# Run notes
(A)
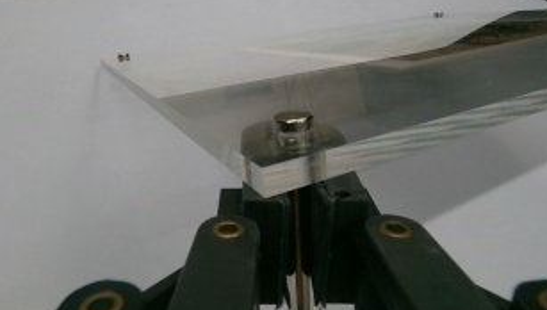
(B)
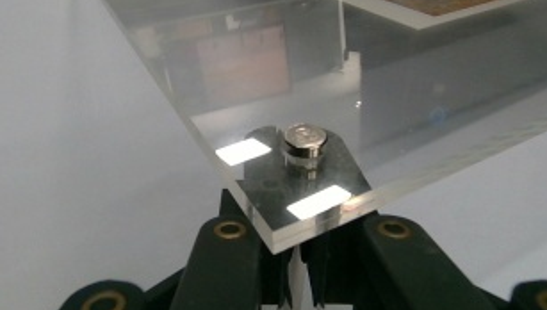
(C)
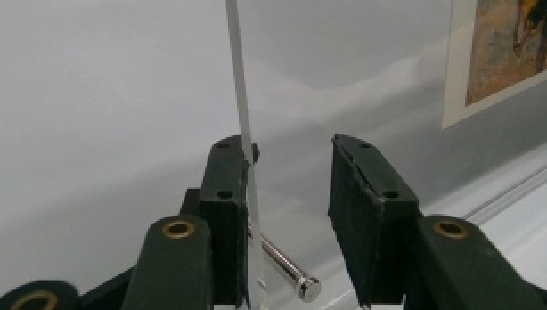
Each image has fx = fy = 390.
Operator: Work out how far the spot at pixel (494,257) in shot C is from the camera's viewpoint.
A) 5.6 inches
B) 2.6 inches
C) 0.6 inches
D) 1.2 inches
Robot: B
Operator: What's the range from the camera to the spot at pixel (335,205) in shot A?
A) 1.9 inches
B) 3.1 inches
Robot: B
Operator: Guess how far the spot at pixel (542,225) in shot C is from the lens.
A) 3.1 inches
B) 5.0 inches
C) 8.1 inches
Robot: C
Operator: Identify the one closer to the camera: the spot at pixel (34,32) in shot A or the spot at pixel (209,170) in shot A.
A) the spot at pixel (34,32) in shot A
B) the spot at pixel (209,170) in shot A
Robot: B
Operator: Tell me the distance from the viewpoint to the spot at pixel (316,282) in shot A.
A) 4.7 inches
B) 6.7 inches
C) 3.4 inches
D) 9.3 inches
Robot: C
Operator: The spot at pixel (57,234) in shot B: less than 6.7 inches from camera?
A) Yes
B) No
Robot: A
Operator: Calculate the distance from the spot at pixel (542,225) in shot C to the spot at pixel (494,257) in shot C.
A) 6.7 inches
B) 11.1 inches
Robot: A
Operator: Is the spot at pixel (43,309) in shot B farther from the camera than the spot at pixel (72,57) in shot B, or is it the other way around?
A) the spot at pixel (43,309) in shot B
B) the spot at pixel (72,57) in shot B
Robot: B
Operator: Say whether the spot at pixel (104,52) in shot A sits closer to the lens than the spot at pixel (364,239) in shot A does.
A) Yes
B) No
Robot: B
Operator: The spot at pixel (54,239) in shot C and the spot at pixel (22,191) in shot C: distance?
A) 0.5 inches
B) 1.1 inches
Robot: B
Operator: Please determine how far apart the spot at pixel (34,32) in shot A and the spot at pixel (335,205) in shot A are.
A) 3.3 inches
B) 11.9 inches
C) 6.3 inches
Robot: B
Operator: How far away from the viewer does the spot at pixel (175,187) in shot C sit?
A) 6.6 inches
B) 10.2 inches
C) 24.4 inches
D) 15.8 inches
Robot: A
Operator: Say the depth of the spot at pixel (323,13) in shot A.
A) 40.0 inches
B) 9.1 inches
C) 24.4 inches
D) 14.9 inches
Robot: D
